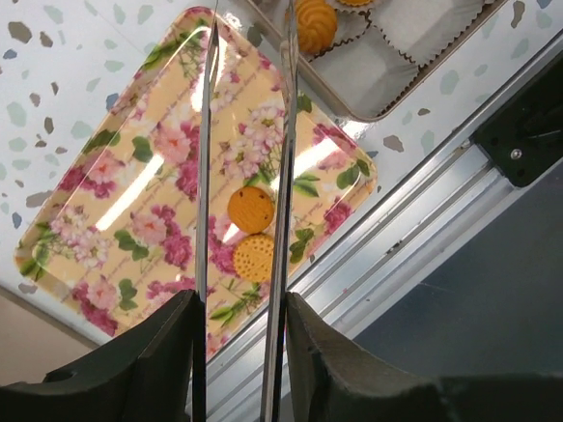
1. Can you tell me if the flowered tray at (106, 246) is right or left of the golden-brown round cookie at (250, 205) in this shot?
left
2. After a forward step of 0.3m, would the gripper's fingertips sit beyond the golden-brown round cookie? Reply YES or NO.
YES
